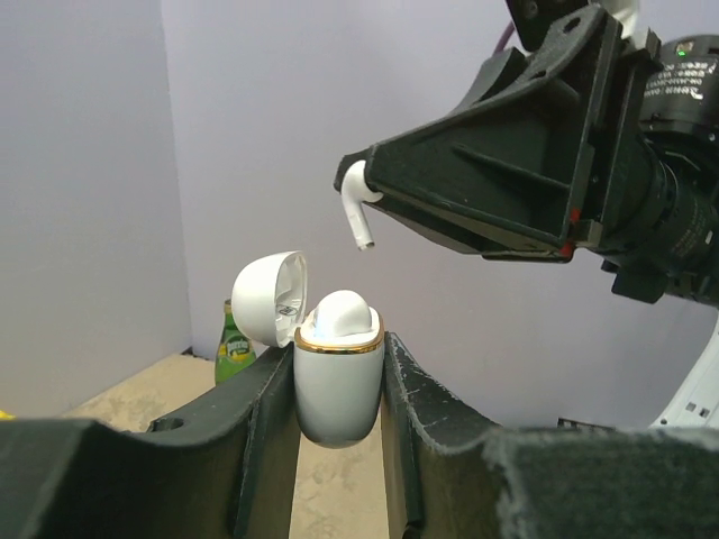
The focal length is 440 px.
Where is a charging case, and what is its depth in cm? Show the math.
Location: (338, 339)
Endpoints: (268, 256), (373, 425)
Apparent size = √((373 − 268)² + (425 − 256)²) = 199 px
Real size ≈ 5.1 cm
Distance = focal length × real size ÷ apparent size = 440 × 5.1 ÷ 199 = 11.3 cm
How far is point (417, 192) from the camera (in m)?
0.150
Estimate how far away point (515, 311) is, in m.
0.677
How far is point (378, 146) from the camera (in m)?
0.144
